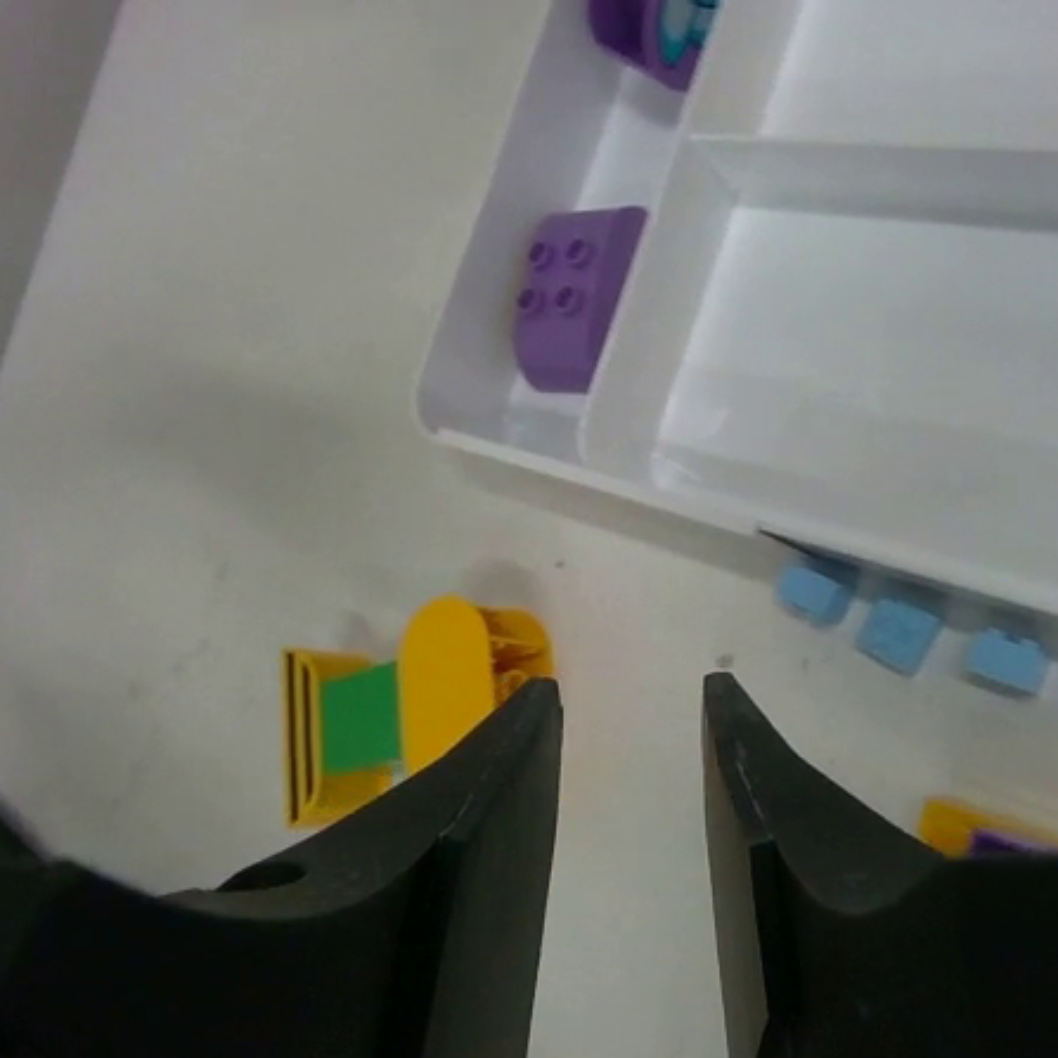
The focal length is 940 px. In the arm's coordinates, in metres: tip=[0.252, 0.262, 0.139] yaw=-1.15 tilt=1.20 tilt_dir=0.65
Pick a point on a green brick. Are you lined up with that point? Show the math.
Green brick: at (360, 704)
Where the gripper would land if it went straight down: (873, 744)
Gap right in the image ~ -0.160 m
Gap up in the image ~ 0.019 m
Image right, in the arm's axes = (cos(yaw), sin(yaw)) = (cos(-1.15), sin(-1.15)) = (0.408, -0.913)
Image up, in the arm's axes = (-sin(yaw), cos(yaw)) = (0.913, 0.408)
Move = gap right * image right + gap up * image up = -0.160 * (0.408, -0.913) + 0.019 * (0.913, 0.408) = (-0.048, 0.154) m
Target = tip + move = (0.252, 0.262) + (-0.048, 0.154) = (0.204, 0.416) m
Distance to move = sqrt((-0.048)**2 + 0.154**2) = 0.161 m
Lined up (within 0.02 m)? 0.161 >= 0.02, so no
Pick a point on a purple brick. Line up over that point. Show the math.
Purple brick: at (581, 254)
Where the gripper would land if it went straight down: (873, 744)
Gap right in the image ~ -0.071 m
Gap up in the image ~ 0.152 m
Image right, in the arm's axes = (cos(yaw), sin(yaw)) = (cos(-1.15), sin(-1.15)) = (0.408, -0.913)
Image up, in the arm's axes = (-sin(yaw), cos(yaw)) = (0.913, 0.408)
Move = gap right * image right + gap up * image up = -0.071 * (0.408, -0.913) + 0.152 * (0.913, 0.408) = (0.110, 0.127) m
Target = tip + move = (0.252, 0.262) + (0.110, 0.127) = (0.362, 0.389) m
Distance to move = sqrt(0.110**2 + 0.127**2) = 0.168 m
Already lined up (within 0.02 m)? 0.168 >= 0.02, so no
